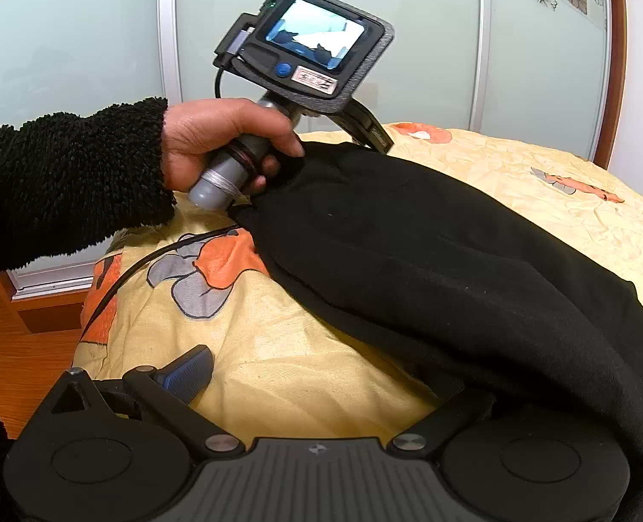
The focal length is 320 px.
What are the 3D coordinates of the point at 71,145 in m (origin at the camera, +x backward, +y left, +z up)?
(-0.156, 0.167, 0.080)

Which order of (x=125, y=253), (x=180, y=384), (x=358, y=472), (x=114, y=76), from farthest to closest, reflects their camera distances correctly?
(x=114, y=76), (x=125, y=253), (x=180, y=384), (x=358, y=472)

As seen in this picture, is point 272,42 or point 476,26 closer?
point 272,42

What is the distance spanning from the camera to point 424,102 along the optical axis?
0.705 meters

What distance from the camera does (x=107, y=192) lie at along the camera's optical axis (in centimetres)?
18.4

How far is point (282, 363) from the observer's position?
5.01 inches

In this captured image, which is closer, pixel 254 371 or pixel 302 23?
pixel 254 371

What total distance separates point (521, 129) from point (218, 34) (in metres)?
0.887

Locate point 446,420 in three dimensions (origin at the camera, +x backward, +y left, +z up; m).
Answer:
(-0.063, -0.029, -0.036)

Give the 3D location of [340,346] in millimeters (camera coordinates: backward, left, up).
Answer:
(-127, -8, -35)

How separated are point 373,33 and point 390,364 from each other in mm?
212

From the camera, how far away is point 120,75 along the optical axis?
0.555 metres

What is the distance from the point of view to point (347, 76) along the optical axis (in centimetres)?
19.7

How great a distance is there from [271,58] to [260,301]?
0.549 ft

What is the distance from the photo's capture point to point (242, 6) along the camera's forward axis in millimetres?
501

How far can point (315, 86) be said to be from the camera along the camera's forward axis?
201mm

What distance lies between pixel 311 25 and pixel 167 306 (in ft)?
0.681

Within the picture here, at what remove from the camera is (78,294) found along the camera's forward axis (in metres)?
0.832

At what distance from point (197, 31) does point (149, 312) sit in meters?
0.658

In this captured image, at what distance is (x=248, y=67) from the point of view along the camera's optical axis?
7.70 inches

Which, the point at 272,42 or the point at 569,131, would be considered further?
the point at 569,131

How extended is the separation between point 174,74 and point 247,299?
65.5cm

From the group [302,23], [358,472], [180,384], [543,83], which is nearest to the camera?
[358,472]
